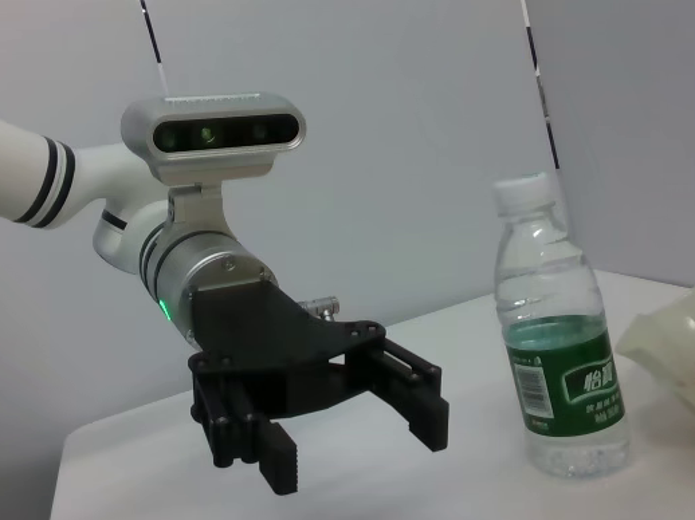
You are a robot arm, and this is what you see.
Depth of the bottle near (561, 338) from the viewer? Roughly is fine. Approx. 47 cm
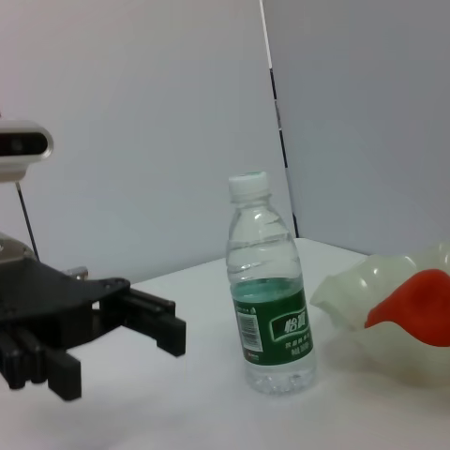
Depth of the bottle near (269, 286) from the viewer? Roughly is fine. Approx. 44 cm
